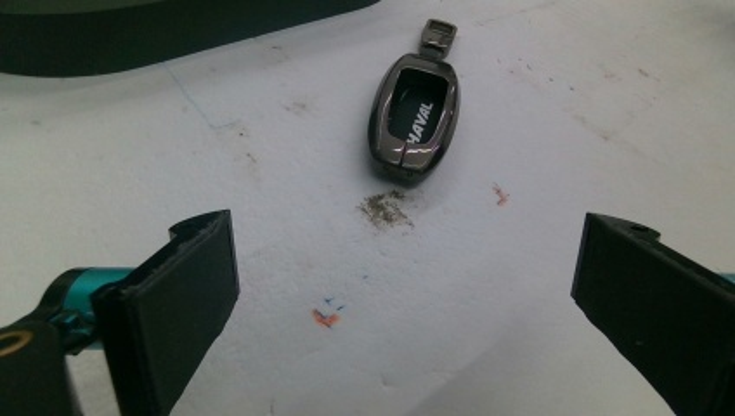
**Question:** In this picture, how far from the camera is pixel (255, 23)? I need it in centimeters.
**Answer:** around 21.9 centimetres

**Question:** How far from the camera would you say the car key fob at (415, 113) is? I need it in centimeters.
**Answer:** around 18.5 centimetres

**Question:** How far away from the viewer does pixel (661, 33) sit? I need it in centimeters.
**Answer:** around 32.0 centimetres

